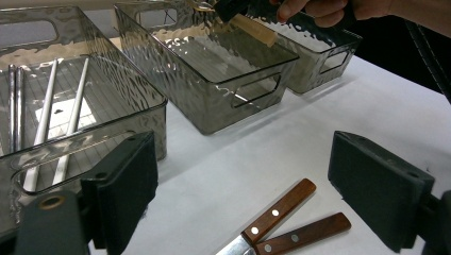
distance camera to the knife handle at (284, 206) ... 8.5 inches
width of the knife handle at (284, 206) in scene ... 0.6 inches
